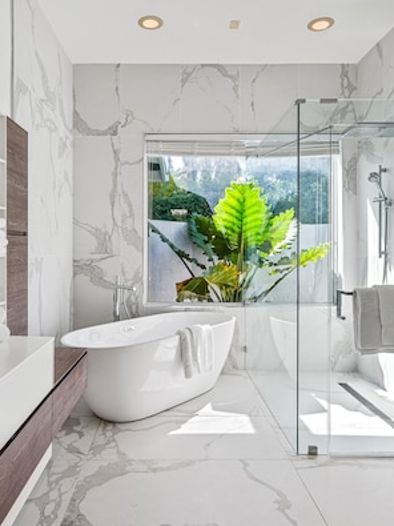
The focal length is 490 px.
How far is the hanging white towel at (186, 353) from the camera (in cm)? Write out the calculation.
Edge pixels: (185, 328), (191, 378)
Physical size ≈ 34.0 cm
Size in pixels = √((191 − 185)² + (378 − 328)²) = 50 px
Depth = focal length × physical size / size in pixels = 490 × 34.0 / 50 = 333.2 cm
